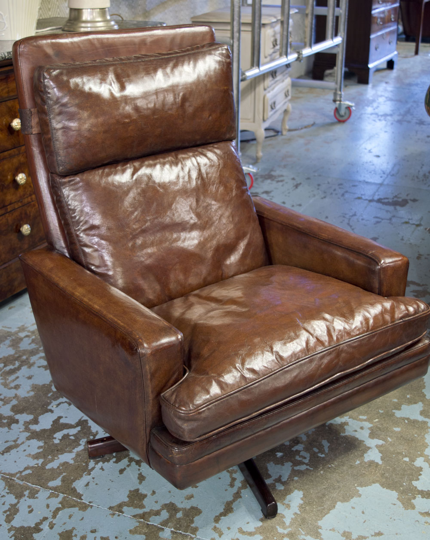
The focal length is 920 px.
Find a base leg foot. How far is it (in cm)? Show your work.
Position in the image: (259, 488)
Edges: (244, 461), (274, 516)
Span in pixels = √((274 − 244)² + (516 − 461)²) = 63 px
True span ≈ 15.3 cm
Distance = focal length × true span ÷ span in pixels = 920 × 15.3 ÷ 63 = 223.4 cm
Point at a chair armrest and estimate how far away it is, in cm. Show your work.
Position in the image: (103, 347)
Edges: (37, 250), (156, 425)
Span in pixels = √((156 − 37)² + (425 − 250)²) = 212 px
True span ≈ 47.6 cm
Distance = focal length × true span ÷ span in pixels = 920 × 47.6 ÷ 212 = 206.6 cm
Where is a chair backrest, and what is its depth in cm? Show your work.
Position in the image: (141, 163)
Edges: (81, 35), (200, 286)
Span in pixels = √((200 − 81)² + (286 − 35)²) = 278 px
True span ≈ 71.0 cm
Distance = focal length × true span ÷ span in pixels = 920 × 71.0 ÷ 278 = 235.0 cm
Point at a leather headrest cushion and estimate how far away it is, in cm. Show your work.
Position in the image: (133, 106)
Edges: (41, 124), (232, 88)
Span in pixels = √((232 − 41)² + (124 − 88)²) = 194 px
True span ≈ 48.9 cm
Distance = focal length × true span ÷ span in pixels = 920 × 48.9 ÷ 194 = 231.9 cm
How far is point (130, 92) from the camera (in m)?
2.298
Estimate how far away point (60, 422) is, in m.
2.537
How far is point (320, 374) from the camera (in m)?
2.098
